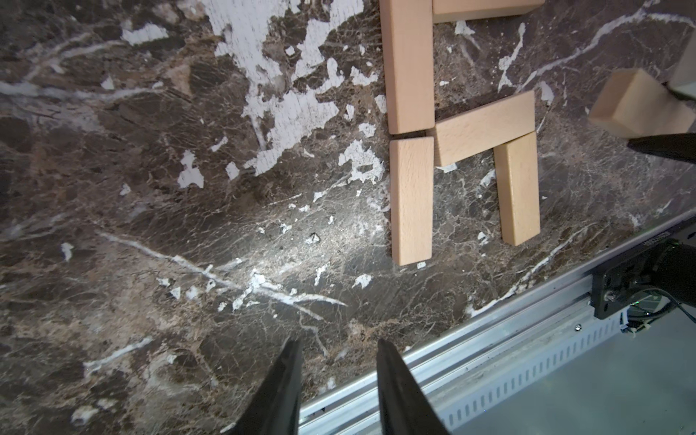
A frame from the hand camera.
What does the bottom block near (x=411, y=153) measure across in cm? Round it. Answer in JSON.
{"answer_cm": 3}
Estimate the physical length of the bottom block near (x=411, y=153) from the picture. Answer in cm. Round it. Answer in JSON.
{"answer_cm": 9}
